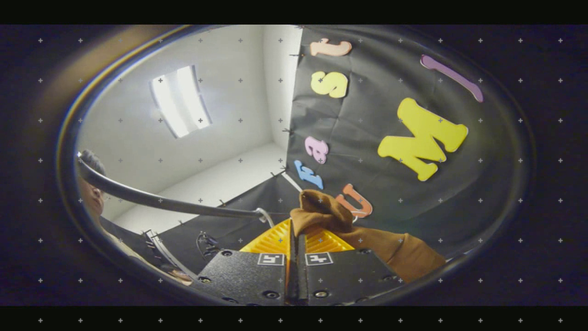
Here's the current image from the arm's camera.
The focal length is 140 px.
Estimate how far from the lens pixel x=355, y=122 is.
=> Depth: 0.528 m.
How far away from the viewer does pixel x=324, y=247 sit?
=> I'd say 0.086 m.
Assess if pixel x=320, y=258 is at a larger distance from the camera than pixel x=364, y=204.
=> no
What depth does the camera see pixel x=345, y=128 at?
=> I'd say 0.597 m.
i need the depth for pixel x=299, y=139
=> Roughly 0.906 m.
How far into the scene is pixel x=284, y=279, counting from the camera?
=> Roughly 0.048 m from the viewpoint.
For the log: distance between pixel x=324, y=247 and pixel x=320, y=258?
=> Looks like 0.021 m.
